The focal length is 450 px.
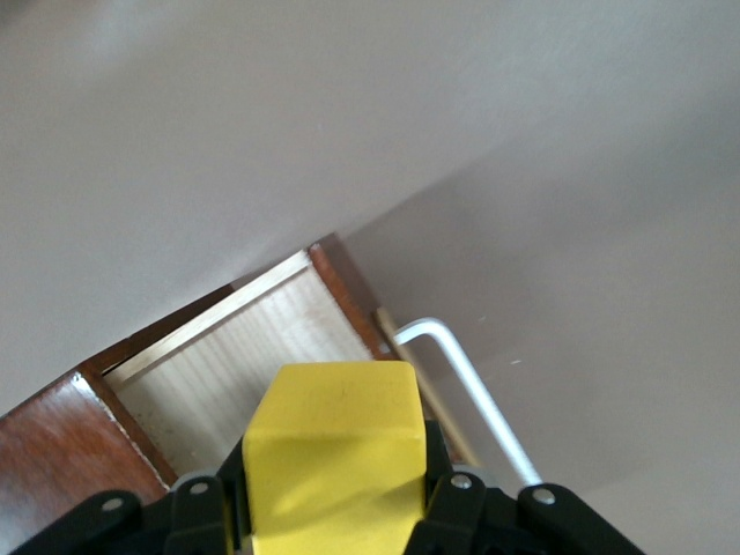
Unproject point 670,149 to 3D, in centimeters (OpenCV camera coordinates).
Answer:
(25.2, -11.0, 37.6)

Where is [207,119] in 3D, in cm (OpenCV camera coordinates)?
(-15.8, -15.3, 42.6)

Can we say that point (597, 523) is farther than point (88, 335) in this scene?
No

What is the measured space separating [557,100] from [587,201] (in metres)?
0.092

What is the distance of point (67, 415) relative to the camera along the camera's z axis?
278 mm

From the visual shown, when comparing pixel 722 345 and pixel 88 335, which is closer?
pixel 722 345

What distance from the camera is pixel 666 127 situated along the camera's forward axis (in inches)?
14.66

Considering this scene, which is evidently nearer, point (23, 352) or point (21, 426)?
point (21, 426)

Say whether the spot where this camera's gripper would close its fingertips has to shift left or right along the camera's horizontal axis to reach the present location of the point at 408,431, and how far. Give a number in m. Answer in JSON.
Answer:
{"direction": "right", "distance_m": 0.020}

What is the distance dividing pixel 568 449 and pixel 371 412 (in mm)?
397

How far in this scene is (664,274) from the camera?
1.307 ft

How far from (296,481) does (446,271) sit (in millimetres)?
324

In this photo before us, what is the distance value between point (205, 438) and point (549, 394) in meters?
0.317

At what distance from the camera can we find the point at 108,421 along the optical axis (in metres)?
0.276

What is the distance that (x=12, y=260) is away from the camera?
493 millimetres

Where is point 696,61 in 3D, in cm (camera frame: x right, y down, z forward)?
(26.2, -17.6, 35.9)

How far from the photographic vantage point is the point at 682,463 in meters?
0.432

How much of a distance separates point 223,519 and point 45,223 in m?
0.508

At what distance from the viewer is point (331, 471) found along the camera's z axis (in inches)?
4.71

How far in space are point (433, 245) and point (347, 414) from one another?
0.309 m

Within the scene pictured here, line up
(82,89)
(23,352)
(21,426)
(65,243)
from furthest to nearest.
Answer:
1. (23,352)
2. (65,243)
3. (82,89)
4. (21,426)

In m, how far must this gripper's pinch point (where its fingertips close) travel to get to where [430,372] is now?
0.295

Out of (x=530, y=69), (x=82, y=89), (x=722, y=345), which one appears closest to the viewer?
(x=530, y=69)

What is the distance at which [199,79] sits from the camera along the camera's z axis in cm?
41.9

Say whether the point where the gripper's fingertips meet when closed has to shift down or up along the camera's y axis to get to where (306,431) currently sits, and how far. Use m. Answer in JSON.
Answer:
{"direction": "up", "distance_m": 0.019}

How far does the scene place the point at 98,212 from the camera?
46.3 cm

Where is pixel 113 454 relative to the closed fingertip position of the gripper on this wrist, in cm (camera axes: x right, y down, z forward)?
(-15.4, 5.2, 11.8)
